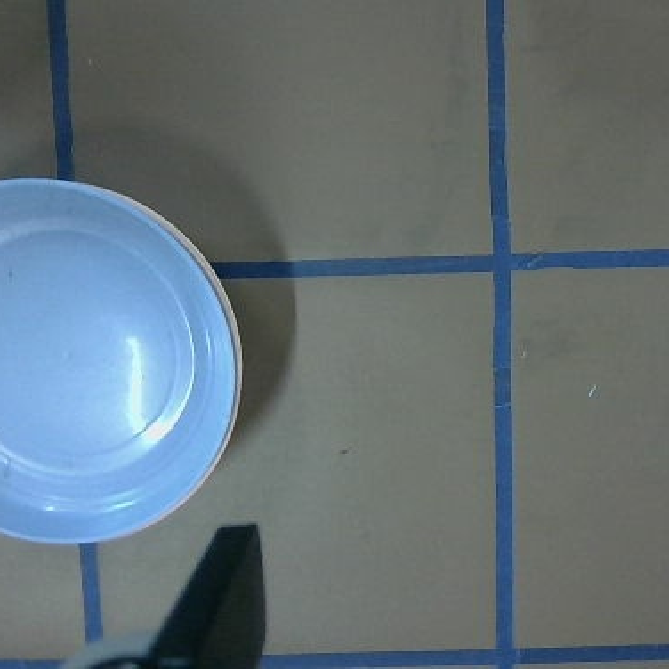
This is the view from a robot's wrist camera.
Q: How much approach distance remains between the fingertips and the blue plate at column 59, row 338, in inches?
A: About 12.2 in.
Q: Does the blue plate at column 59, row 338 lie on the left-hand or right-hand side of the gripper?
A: Left.
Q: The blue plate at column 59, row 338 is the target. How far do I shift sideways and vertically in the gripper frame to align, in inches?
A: 9.3 in to the left, 1.3 in down.
